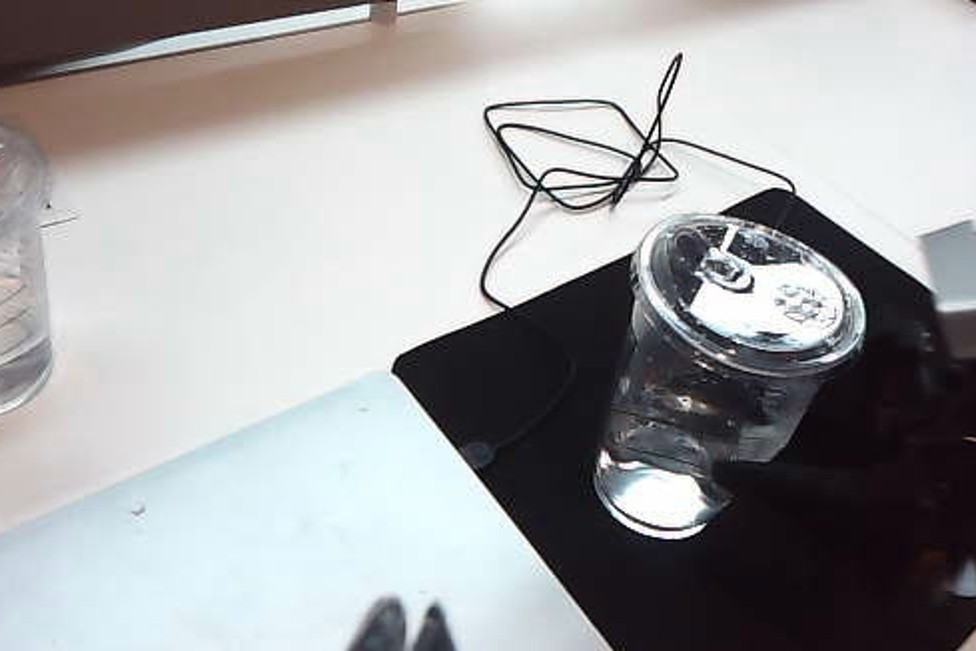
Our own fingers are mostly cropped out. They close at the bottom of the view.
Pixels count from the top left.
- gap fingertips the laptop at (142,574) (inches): 12.9
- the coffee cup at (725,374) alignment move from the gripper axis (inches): right: 3.7 / down: 4.8
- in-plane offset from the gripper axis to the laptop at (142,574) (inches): left: 5.6 / down: 8.4
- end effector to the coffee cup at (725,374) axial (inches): 8.7
